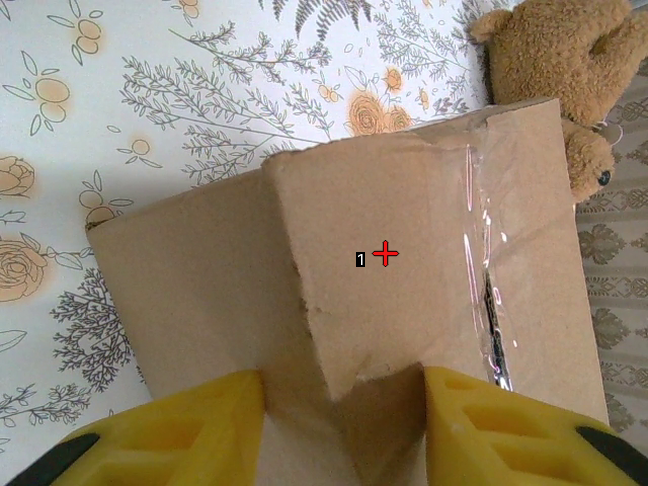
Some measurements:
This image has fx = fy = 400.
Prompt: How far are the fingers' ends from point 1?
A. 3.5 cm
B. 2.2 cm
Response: A.

